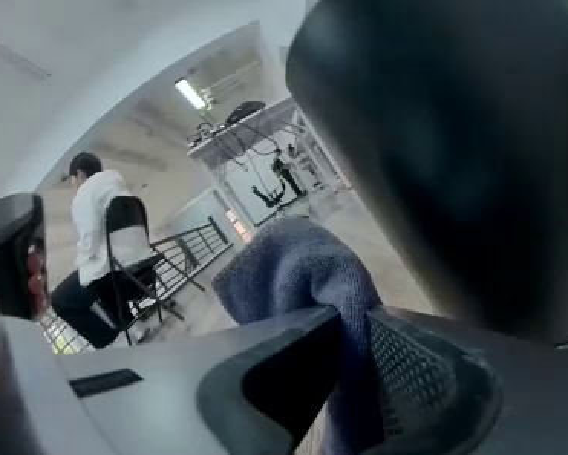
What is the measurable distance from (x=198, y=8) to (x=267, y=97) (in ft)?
11.987

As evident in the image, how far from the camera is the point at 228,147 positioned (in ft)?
4.864

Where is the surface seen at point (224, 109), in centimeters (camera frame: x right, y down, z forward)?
(-156.4, -276.4, 530.4)

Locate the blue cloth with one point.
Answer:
[300,268]

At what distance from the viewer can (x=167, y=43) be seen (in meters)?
2.167

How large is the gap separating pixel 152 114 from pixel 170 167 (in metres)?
2.047

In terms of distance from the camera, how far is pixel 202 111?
4915mm

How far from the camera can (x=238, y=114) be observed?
1443 millimetres

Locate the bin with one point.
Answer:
(481,112)

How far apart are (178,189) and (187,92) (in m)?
3.119

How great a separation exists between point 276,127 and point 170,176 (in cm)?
595.0

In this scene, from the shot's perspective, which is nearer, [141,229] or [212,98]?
[141,229]

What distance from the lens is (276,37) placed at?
6.753 feet

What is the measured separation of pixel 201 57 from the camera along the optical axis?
2.341m

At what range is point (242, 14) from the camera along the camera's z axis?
208.4 centimetres

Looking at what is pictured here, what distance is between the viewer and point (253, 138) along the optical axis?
5.090ft

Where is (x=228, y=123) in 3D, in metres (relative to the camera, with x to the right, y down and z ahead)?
(-0.378, -0.648, 1.429)
